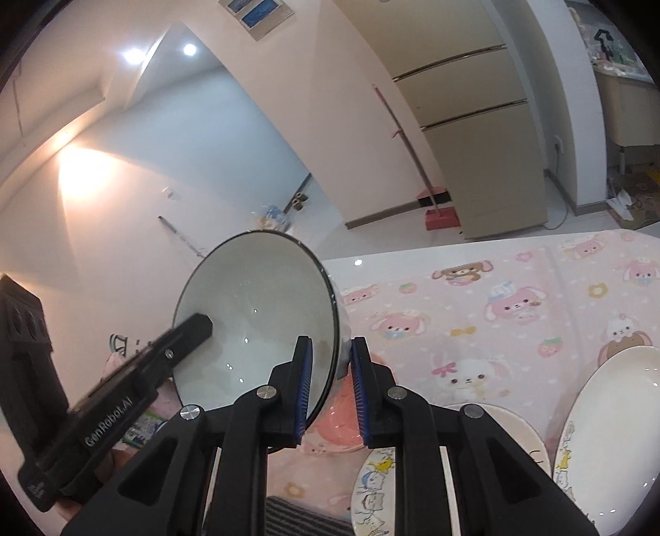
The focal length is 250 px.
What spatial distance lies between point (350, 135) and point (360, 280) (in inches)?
52.55

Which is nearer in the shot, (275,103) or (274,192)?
(275,103)

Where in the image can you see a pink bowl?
[336,429]

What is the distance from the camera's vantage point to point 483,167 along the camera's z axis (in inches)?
35.85

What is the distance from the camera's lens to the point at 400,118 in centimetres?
108.9

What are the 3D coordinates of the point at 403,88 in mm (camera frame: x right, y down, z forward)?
(294, -759, 773)

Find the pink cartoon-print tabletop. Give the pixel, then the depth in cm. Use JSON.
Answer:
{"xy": [495, 330], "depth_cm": 26.5}

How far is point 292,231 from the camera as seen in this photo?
281.9 centimetres

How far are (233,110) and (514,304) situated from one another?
11.735ft

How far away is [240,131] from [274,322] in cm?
336.7

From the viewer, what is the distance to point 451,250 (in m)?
0.394

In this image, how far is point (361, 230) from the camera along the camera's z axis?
6.551 feet

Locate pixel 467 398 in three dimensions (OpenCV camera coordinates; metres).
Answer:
(0.157, 0.137, 0.235)

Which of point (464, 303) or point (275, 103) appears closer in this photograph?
point (464, 303)

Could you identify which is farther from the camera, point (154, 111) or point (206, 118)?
point (206, 118)

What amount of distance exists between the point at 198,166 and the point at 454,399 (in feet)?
9.435

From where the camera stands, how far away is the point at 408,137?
1164 mm

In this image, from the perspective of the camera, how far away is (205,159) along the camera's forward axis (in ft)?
7.660

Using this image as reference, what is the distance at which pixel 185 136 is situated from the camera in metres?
2.125
